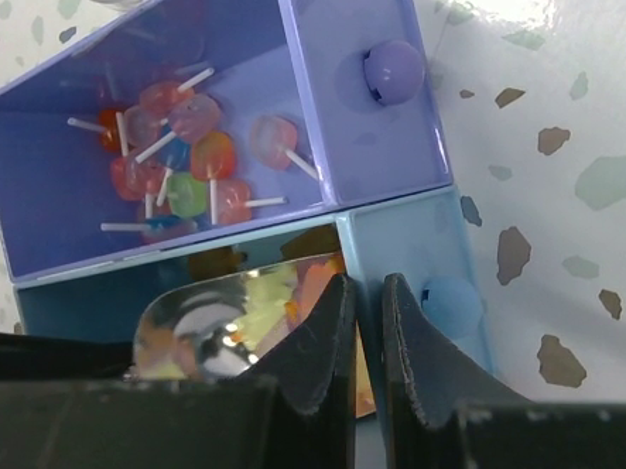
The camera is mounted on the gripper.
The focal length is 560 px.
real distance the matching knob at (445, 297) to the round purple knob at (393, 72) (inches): 2.7
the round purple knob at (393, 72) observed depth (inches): 6.1
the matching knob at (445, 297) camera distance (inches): 6.5
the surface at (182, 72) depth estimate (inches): 9.4
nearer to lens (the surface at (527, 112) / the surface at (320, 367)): surface at (320, 367)
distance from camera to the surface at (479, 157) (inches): 7.5
